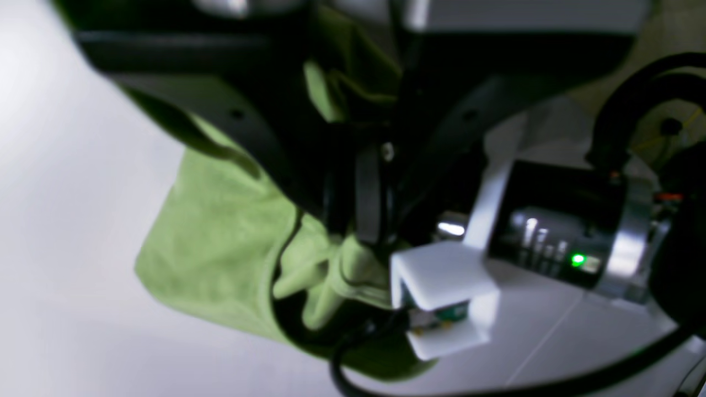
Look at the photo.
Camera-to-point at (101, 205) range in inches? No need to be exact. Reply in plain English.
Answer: 8in or so.
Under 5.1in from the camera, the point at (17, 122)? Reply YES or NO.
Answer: NO
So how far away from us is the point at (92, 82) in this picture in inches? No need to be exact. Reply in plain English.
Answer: About 8in from the camera.
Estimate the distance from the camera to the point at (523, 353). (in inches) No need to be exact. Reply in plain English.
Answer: The camera is 13in from the point at (523, 353).
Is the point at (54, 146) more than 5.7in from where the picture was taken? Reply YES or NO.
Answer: YES
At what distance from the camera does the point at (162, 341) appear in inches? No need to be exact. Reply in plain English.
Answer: Depth: 10in.
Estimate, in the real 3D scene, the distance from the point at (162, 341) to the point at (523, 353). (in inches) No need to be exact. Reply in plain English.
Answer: ~15in
